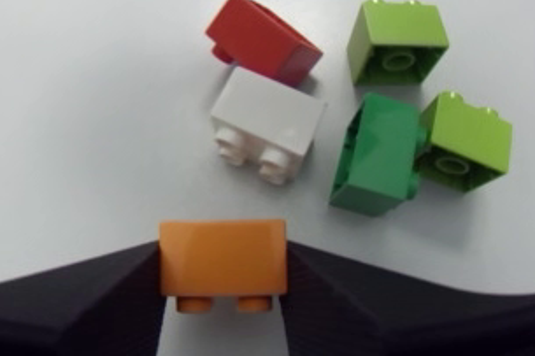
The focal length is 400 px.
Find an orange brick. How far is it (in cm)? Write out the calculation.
Pixel: (223, 248)
Endpoints: (222, 220), (222, 297)
Size in the image = 297 − 220 = 77 px
True size ≈ 1.9 cm
Depth = focal length × true size ÷ size in the image = 400 × 1.9 ÷ 77 = 9.9 cm
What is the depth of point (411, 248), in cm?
13.2
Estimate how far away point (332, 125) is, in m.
0.151
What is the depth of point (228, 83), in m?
0.125
